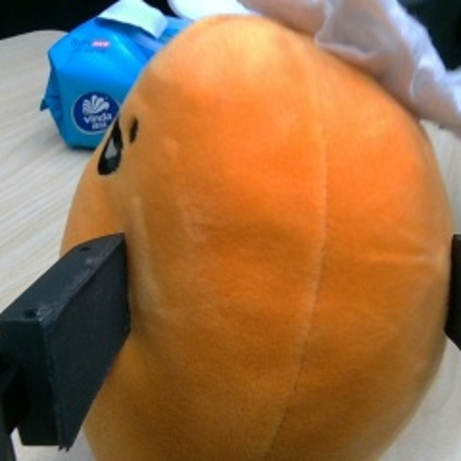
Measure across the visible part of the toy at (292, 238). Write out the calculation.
True size ~ 8.9 cm
Opposite edges: (64, 238), (450, 238)
Size in pixels = 450 - 64 = 386 px
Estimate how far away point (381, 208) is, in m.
0.076
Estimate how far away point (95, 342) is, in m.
0.072
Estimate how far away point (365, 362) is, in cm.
7.7
